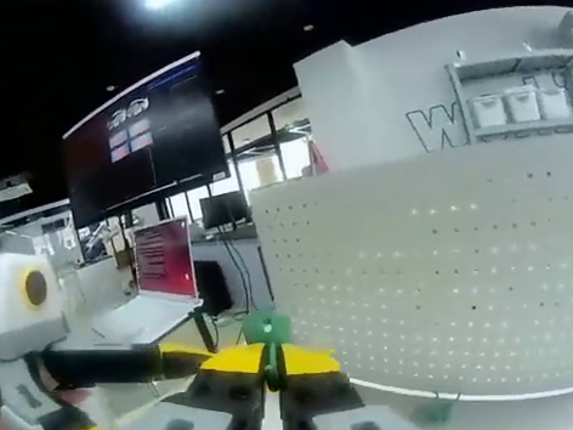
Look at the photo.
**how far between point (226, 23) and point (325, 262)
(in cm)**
It's about 250.1 centimetres.

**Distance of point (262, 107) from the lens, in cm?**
Depth: 403.0 centimetres.

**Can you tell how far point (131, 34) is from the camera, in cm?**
About 153.5 centimetres.

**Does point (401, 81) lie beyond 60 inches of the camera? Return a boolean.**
True

